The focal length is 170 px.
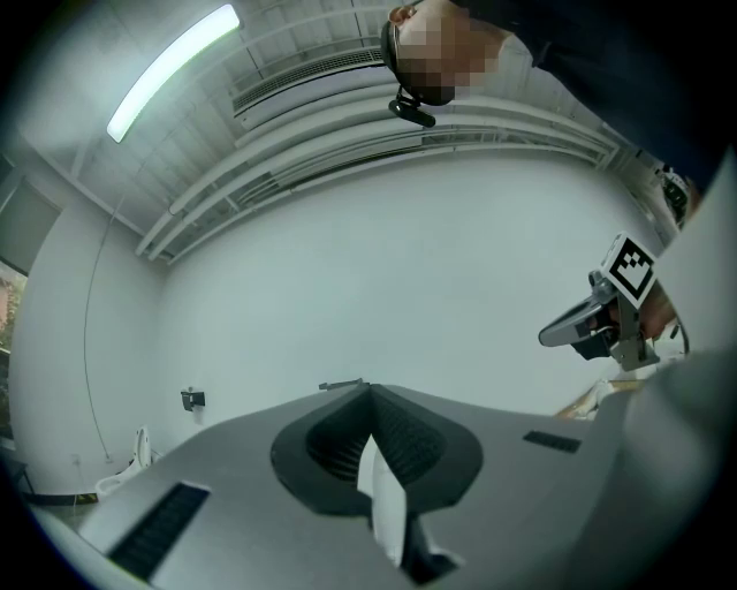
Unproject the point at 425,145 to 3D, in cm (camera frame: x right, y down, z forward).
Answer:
(48.1, -131.5, 117.7)

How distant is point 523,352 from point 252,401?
56.69 inches

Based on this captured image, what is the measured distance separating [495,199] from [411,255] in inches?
31.67

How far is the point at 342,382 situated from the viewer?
30.18 inches

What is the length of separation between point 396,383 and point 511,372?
54.4 centimetres

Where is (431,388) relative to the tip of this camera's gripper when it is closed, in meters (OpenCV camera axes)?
(0.262, 0.341, 0.580)

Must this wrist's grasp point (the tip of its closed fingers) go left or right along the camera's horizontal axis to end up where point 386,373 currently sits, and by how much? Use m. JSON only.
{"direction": "right", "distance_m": 0.068}

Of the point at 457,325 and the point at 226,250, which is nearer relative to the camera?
the point at 457,325

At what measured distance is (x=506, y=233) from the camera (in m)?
0.88

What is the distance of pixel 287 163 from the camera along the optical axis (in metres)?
1.10

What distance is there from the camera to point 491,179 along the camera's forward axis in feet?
3.47

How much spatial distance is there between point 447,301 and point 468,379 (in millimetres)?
377

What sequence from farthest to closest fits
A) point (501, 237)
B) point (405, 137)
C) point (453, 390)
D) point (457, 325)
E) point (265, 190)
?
point (265, 190) → point (405, 137) → point (501, 237) → point (457, 325) → point (453, 390)

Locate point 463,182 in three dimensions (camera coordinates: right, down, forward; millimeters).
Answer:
(705, -872, 1075)

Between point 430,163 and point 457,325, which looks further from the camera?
point 430,163

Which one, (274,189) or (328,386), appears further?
(274,189)

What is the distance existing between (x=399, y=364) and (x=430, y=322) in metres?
0.24

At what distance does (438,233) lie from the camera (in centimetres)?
95.3

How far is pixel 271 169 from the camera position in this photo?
1028mm

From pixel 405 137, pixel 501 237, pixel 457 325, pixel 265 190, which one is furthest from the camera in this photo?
pixel 265 190

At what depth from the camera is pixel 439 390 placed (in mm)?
681

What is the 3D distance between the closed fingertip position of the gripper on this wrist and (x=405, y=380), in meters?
0.70

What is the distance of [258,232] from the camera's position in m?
1.25

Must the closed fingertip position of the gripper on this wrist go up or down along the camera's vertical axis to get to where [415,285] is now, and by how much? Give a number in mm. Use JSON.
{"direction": "up", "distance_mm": 122}

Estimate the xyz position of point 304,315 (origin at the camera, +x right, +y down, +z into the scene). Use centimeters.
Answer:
(-35.4, 9.0, 91.7)

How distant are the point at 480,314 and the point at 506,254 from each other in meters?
0.42

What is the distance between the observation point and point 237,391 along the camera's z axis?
0.83 meters
